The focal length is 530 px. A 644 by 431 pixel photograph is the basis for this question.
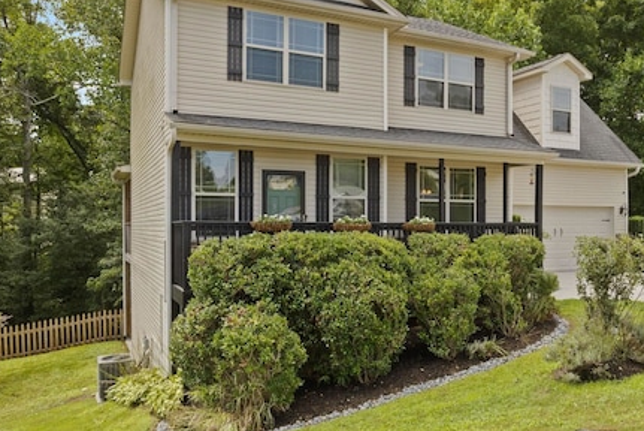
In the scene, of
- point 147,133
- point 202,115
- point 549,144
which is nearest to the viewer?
point 202,115

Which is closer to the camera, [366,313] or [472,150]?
[366,313]

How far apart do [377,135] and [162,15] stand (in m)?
4.71

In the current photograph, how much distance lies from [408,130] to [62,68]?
14815mm

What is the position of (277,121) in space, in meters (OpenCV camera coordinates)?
(-0.86, -1.85, 10.53)

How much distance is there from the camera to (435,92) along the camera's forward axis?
1258 centimetres

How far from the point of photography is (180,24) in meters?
9.94

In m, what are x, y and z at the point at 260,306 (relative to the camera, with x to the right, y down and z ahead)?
(-0.80, 1.20, 7.28)

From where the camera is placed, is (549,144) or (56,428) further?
(549,144)

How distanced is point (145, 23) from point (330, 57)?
13.7 feet

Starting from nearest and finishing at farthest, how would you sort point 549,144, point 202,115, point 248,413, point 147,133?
point 248,413, point 202,115, point 147,133, point 549,144

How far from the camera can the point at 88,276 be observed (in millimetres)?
22225

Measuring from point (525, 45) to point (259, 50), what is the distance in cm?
1321

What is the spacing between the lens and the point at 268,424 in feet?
22.2

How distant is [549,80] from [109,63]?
15530 millimetres

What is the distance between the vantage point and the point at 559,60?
14.8 metres

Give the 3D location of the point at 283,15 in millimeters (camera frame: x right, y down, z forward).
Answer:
(-765, -4027, 10655)

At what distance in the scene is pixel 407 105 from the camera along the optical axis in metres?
12.3

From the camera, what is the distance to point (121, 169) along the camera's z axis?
50.3 feet

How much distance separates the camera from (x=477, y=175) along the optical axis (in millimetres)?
12845

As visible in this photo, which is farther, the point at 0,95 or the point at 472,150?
the point at 0,95

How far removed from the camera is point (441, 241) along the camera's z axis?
8.99 meters

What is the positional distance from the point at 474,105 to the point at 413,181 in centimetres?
273
